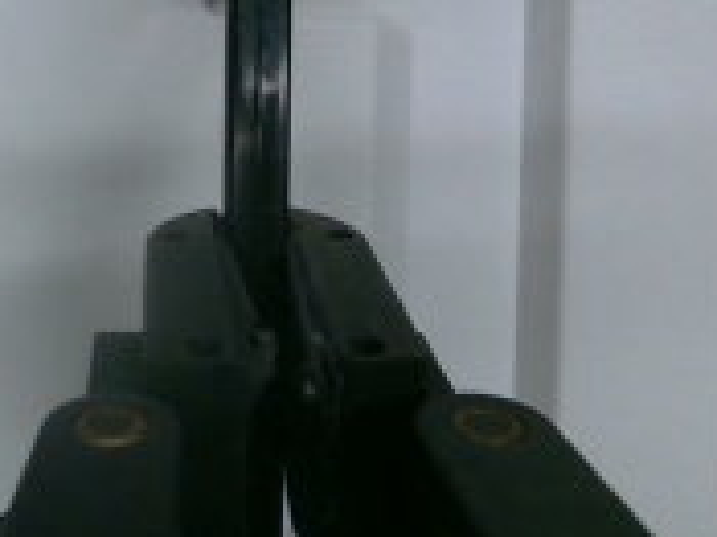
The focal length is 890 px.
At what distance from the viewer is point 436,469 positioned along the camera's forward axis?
73 millimetres

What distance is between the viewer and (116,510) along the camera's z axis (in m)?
0.06

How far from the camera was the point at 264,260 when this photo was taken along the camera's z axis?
0.10 meters

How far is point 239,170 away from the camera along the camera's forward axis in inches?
3.86

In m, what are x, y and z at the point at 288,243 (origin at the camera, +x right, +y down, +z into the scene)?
(-0.008, -0.003, 0.104)

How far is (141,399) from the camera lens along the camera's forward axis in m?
0.07

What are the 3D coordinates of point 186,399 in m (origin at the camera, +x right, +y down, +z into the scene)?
(-0.015, 0.012, 0.077)

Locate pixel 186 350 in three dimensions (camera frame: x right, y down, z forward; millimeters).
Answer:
(-15, 7, 78)

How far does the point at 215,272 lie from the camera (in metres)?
0.09

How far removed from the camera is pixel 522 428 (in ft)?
0.26

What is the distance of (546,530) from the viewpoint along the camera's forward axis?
0.218 feet

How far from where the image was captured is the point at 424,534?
0.08 metres
